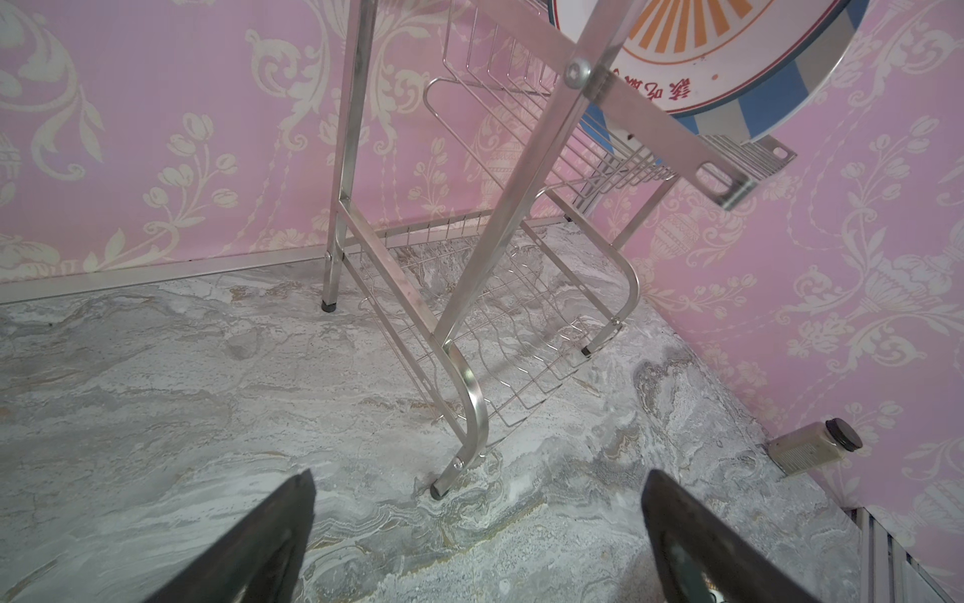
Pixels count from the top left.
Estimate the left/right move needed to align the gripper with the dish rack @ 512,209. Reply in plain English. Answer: It's 1.9 cm right.
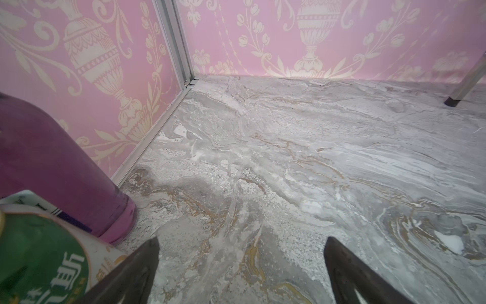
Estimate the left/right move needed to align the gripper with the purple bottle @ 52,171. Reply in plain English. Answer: It's 13.1 cm left.
